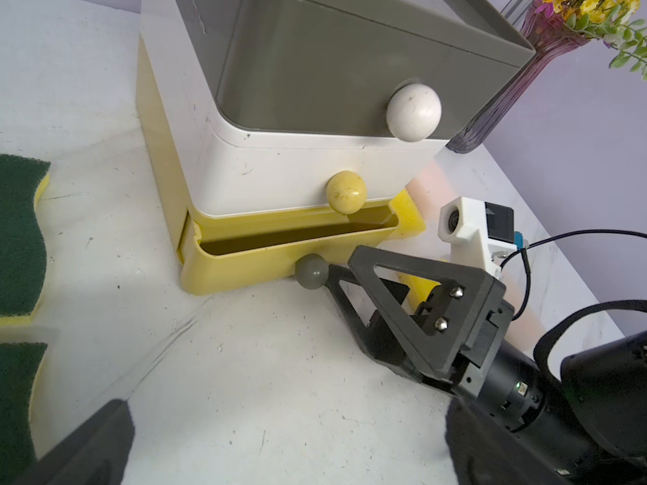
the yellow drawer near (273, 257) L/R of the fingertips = Left.
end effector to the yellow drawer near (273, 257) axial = 0.158m.
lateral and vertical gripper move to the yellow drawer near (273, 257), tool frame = 0.015m left / 0.043m down.
